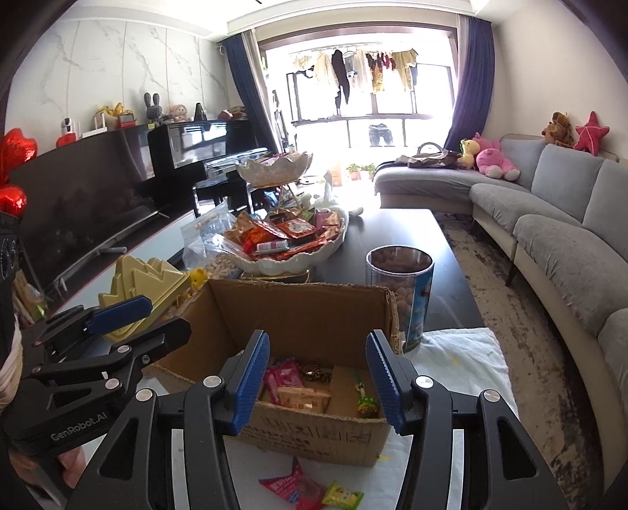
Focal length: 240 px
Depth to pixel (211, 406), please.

approx. 64 mm

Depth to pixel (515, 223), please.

approx. 860 mm

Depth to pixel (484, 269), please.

approx. 1164 mm

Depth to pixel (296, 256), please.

approx. 422 mm

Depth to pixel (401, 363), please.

approx. 88 mm

